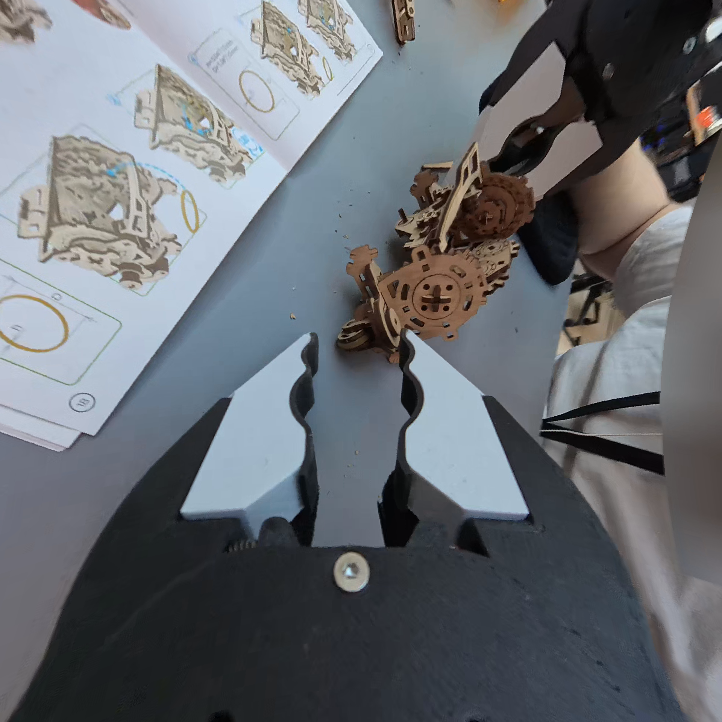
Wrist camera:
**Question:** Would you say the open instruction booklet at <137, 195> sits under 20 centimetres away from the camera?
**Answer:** yes

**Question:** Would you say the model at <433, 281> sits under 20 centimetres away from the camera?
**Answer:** yes

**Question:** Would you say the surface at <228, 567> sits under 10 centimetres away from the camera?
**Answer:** yes

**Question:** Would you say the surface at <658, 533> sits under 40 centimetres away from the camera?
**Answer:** yes

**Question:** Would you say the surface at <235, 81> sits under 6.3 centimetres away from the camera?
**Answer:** no

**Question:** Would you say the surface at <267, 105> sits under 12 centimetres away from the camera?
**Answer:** no

